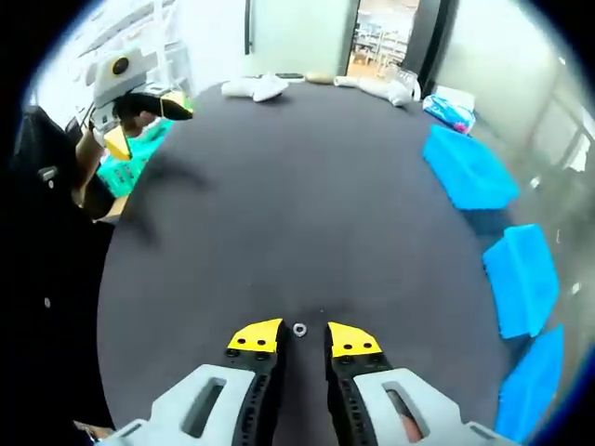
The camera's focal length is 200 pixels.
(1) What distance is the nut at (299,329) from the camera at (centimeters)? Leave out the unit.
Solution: 12.1
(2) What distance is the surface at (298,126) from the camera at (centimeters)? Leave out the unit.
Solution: 25.1
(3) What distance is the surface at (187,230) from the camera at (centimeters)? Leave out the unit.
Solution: 15.2
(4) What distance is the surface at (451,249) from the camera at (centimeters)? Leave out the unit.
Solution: 16.4
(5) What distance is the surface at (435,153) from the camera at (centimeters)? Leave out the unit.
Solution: 21.7
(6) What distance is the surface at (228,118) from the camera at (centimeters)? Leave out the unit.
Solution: 25.9
